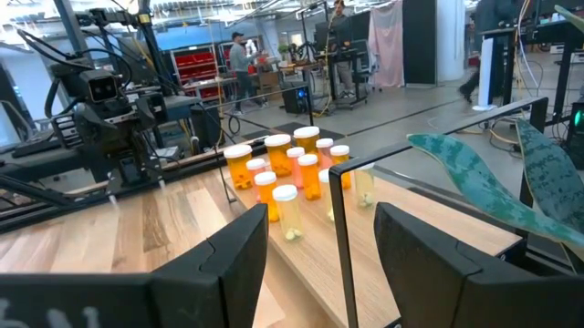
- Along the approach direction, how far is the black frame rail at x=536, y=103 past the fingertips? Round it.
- About 19 cm, forward only.
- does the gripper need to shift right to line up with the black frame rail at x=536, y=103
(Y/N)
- Y
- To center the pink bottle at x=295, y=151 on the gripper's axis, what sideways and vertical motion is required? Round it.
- The gripper should go 1 cm left and 10 cm down.
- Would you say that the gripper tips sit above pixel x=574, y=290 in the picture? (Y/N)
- Y.
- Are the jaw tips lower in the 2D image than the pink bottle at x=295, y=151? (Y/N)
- Y.
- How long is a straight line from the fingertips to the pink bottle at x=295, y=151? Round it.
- 41 cm from the fingertips.
